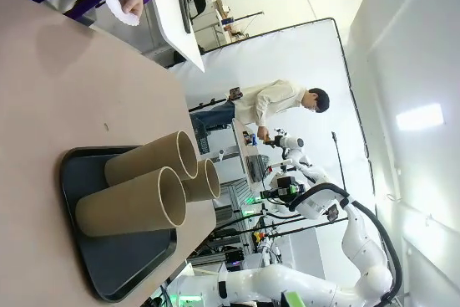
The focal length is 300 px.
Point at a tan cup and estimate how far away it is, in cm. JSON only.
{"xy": [148, 202], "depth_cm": 38.1}
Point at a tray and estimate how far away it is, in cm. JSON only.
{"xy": [117, 262], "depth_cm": 52.6}
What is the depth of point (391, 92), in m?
3.035
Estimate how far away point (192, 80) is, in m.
3.300
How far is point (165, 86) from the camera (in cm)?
100.9
